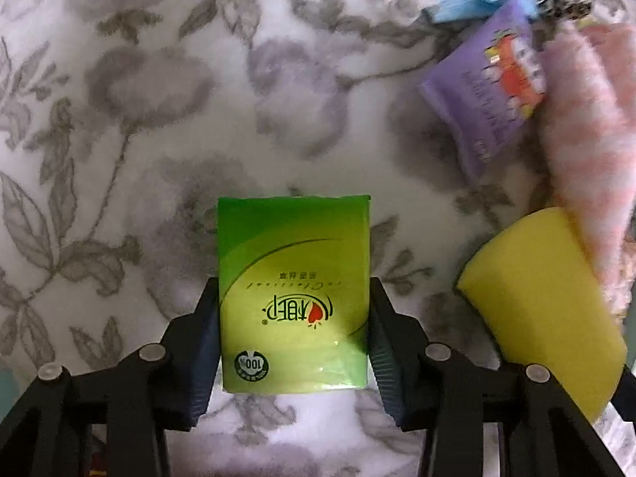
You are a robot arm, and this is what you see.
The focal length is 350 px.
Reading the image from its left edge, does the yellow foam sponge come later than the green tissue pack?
Yes
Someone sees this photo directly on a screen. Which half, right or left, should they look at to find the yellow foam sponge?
Right
